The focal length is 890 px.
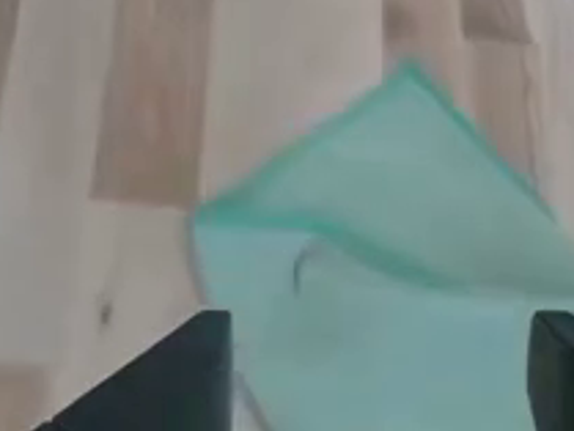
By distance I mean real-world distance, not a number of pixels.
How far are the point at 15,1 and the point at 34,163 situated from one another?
0.283 feet

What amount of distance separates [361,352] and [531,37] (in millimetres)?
203

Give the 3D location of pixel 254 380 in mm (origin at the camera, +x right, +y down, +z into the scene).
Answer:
(-13, 68, 367)

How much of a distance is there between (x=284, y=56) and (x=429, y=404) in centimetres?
18.0

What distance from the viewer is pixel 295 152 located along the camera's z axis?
0.414 m

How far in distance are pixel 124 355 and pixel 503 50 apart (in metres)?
0.251

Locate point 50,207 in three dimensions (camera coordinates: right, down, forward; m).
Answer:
(-0.101, -0.004, 0.380)

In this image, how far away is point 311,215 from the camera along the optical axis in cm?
40.2

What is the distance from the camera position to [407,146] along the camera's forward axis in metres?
0.426

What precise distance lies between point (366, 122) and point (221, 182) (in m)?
0.079

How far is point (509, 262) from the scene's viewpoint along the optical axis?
0.412m

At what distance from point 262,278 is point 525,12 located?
0.709 ft

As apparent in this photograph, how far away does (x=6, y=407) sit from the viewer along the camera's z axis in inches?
13.59

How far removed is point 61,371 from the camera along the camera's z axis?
0.354 m

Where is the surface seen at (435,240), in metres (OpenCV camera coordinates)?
(0.069, 0.011, 0.409)

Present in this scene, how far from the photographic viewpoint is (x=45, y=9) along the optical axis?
1.372 ft

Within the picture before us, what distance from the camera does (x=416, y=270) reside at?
40.1 centimetres

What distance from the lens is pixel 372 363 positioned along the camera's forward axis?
37.9 cm
